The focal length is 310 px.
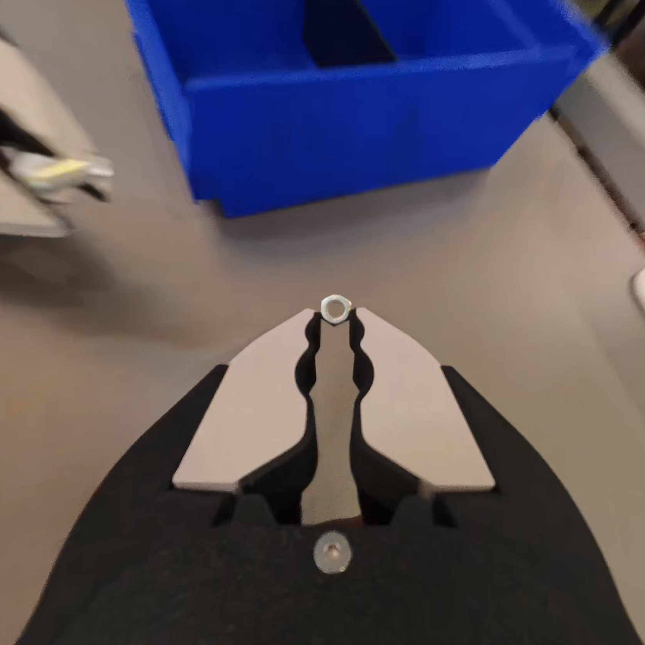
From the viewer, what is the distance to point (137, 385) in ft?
0.623

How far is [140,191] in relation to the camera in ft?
0.803

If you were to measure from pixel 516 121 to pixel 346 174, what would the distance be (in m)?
0.147

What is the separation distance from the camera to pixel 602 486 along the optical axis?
0.657 ft

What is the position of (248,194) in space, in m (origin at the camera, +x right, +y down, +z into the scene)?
(-0.051, -0.088, 0.223)

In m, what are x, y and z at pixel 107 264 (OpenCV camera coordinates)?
(-0.143, -0.038, 0.218)

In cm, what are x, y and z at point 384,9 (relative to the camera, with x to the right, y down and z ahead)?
(6.4, -31.6, 32.9)

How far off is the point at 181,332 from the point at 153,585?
0.177m

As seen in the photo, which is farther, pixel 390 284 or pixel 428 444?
pixel 390 284

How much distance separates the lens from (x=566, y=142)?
0.344m

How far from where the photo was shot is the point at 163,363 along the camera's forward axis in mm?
197

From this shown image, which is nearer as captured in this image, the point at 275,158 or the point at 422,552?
the point at 422,552

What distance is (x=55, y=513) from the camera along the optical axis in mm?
160

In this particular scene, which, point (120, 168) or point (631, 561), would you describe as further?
point (120, 168)

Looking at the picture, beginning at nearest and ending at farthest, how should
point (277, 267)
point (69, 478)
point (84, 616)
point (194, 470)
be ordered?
1. point (84, 616)
2. point (194, 470)
3. point (69, 478)
4. point (277, 267)

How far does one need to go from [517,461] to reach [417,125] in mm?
227

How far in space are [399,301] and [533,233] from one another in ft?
0.521

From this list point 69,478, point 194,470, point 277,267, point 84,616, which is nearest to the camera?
point 84,616

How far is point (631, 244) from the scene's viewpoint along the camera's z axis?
0.971ft

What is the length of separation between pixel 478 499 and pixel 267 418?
49 mm

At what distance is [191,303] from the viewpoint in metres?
0.215

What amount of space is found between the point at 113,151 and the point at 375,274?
0.734ft

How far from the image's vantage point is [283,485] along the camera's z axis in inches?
2.71
